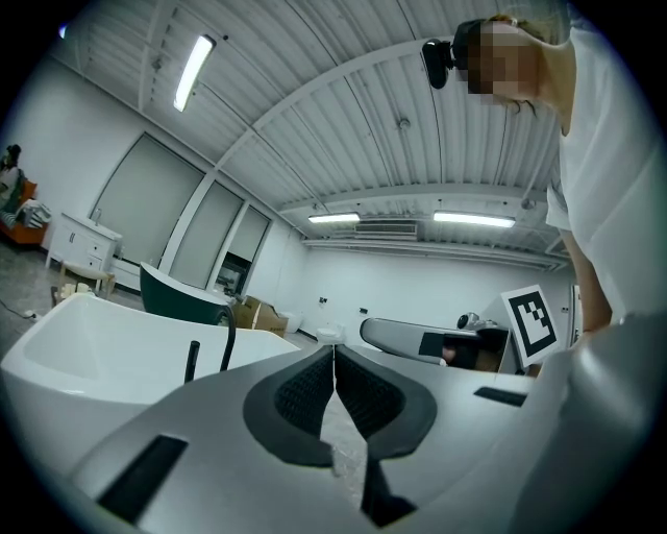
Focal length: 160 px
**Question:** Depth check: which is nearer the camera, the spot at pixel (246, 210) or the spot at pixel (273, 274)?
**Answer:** The spot at pixel (246, 210)

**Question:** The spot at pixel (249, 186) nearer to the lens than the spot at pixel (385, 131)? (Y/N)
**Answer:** N

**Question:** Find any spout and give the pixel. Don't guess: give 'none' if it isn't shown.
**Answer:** (230, 341)

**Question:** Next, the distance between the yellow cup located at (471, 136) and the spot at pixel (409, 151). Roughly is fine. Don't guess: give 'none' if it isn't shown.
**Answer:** none

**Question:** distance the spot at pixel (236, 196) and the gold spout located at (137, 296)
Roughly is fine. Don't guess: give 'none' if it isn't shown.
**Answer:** none

